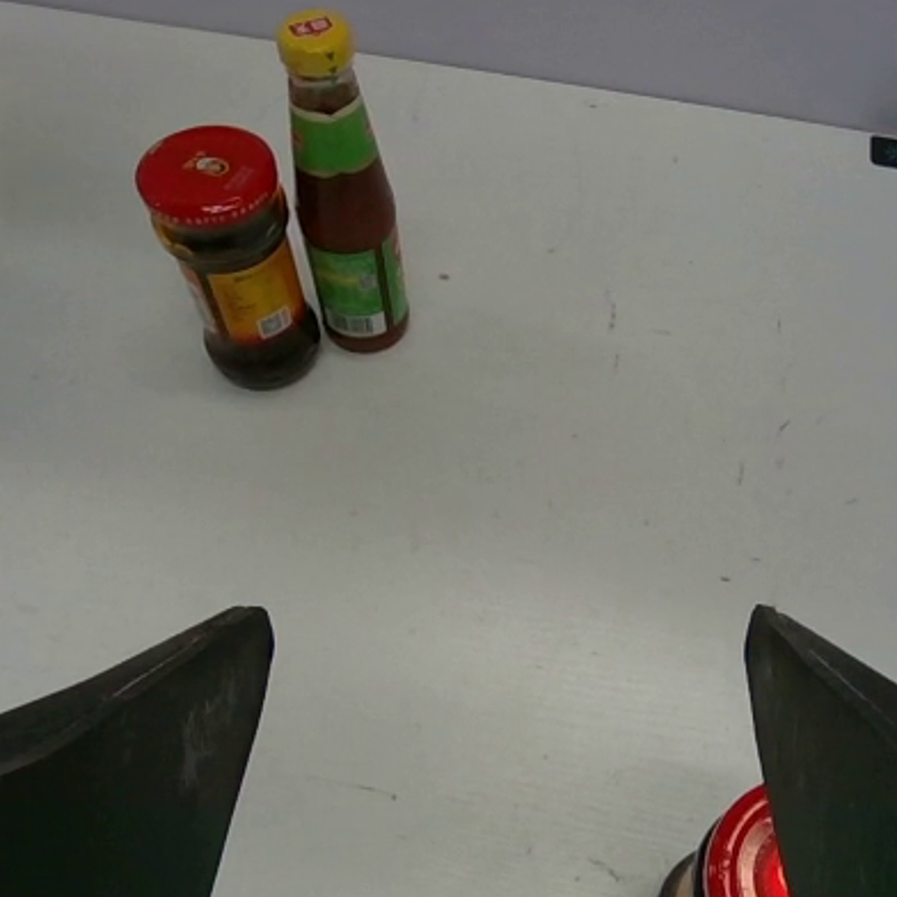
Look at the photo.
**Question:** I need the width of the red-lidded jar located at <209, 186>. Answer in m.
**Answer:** 0.055 meters.

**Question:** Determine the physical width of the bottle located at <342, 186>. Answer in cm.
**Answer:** 4.5 centimeters.

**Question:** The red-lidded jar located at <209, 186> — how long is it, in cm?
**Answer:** 14.2 centimeters.

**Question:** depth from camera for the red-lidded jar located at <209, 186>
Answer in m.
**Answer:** 0.419 meters.

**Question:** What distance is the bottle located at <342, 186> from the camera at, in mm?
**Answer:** 443 millimeters.

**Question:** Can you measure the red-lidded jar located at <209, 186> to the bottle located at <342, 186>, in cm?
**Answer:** 6.3 centimeters.

